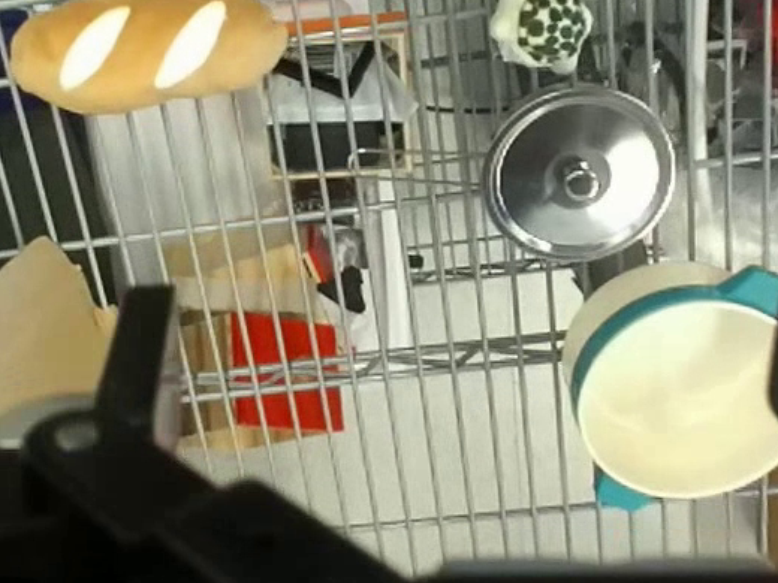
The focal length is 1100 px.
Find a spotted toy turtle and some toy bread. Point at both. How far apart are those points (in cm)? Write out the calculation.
Spotted toy turtle: at (542, 8), depth ≈ 55.3 cm
Toy bread: at (147, 48), depth ≈ 54.3 cm
Gap in the image plane ≈ 19.9 cm
Depth gap = 55.3 - 54.3 = 1.0 cm
Total distance = √(gap in the image plane² + depth gap²) = √(19.9² + 1.0²) = 19.9 cm
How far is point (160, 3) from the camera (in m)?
0.546
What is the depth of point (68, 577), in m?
0.115
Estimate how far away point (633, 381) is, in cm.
62.2
